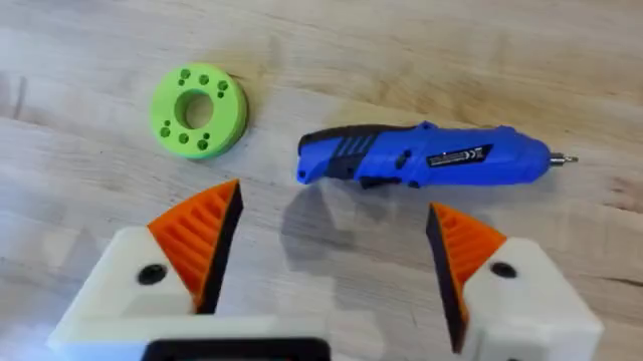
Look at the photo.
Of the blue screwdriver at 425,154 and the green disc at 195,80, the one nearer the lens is the blue screwdriver.
